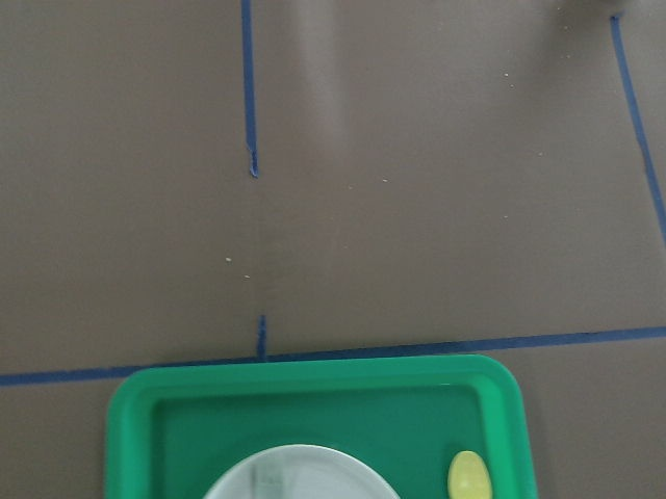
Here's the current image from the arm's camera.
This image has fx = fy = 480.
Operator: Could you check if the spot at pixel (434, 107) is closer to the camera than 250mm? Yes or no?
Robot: no
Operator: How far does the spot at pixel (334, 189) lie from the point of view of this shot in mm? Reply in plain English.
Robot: The distance from the camera to the spot at pixel (334, 189) is 469mm.
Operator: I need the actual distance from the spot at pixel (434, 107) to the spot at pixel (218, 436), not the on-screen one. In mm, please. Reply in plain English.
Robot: The spot at pixel (434, 107) and the spot at pixel (218, 436) are 374mm apart.
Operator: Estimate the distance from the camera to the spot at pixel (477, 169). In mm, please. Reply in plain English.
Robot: The distance between the lens and the spot at pixel (477, 169) is 481mm.
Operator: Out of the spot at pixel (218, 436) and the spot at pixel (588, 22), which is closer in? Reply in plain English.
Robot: Between the spot at pixel (218, 436) and the spot at pixel (588, 22), the one more in the foreground is the spot at pixel (218, 436).
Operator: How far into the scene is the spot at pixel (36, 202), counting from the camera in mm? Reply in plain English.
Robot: From where the picture was taken, the spot at pixel (36, 202) is about 456mm away.
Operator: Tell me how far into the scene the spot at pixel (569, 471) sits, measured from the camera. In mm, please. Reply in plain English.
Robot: The photo places the spot at pixel (569, 471) at a depth of 417mm.
